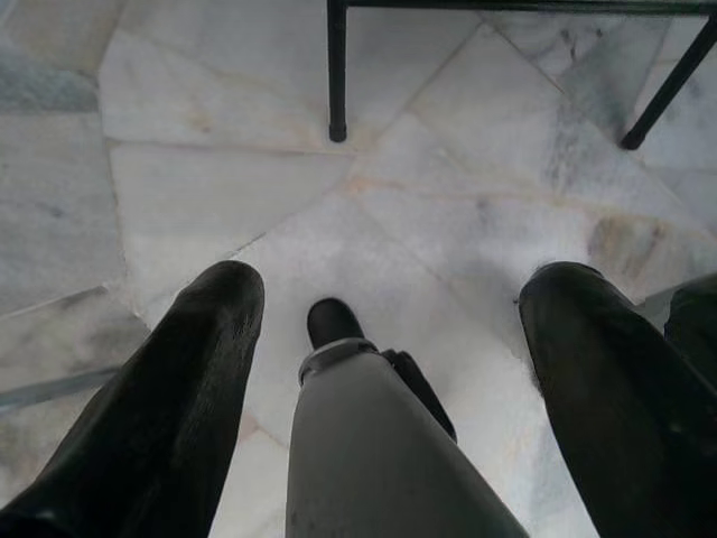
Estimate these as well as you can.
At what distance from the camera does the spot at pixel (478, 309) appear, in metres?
0.619 m.
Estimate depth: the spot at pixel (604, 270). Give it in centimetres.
62.6 cm.
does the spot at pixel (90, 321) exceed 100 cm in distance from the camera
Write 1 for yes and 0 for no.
0
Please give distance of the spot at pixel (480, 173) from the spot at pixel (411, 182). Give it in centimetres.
9.4 cm.
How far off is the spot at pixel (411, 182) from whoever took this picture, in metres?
0.610 m.
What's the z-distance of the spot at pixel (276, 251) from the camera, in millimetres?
603 mm.
